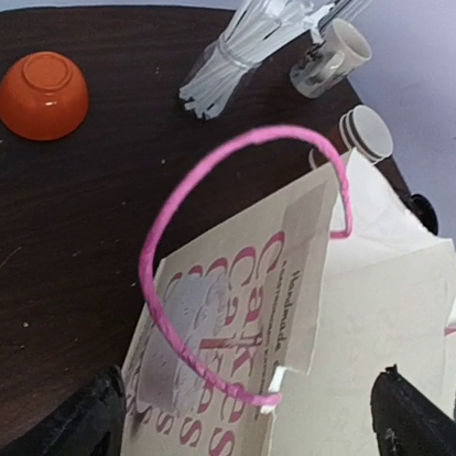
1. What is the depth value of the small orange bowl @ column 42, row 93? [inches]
I'd estimate 13.5 inches.
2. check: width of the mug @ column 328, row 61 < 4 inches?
yes
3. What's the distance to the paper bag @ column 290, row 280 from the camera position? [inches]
7.0 inches.
